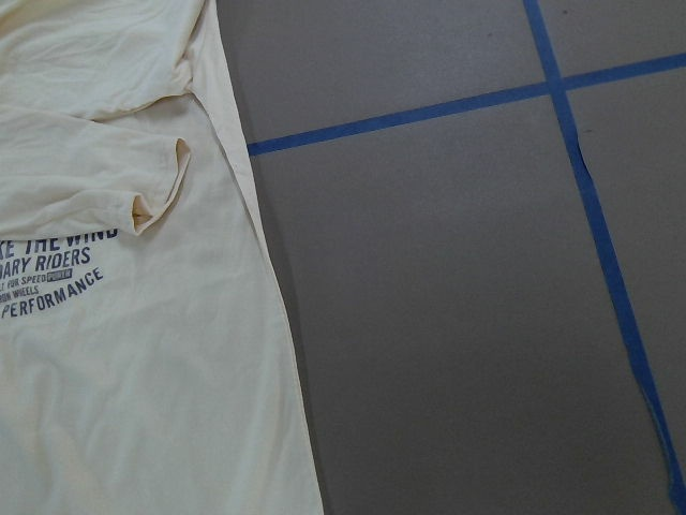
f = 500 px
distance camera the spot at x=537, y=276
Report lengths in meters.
0.306
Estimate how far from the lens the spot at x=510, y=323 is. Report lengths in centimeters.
30.1
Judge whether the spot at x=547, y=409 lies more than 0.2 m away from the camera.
Yes.
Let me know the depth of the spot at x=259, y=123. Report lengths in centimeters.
36.8
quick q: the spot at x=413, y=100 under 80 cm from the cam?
Yes.
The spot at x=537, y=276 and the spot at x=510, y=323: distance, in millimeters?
34
